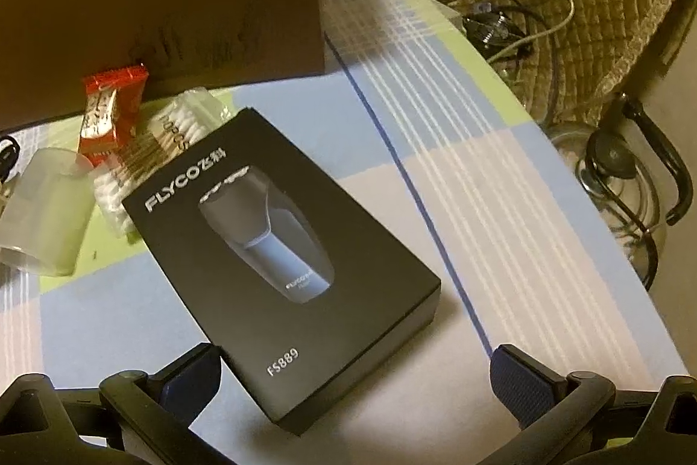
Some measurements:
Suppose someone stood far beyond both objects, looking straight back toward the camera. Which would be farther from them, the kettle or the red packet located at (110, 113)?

The red packet.

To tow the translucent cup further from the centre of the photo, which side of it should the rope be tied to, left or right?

Left.

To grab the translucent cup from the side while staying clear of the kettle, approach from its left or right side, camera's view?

Left.

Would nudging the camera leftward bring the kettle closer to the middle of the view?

No.

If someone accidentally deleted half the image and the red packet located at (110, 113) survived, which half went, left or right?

Right.

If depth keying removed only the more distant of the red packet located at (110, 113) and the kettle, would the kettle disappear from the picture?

Yes.

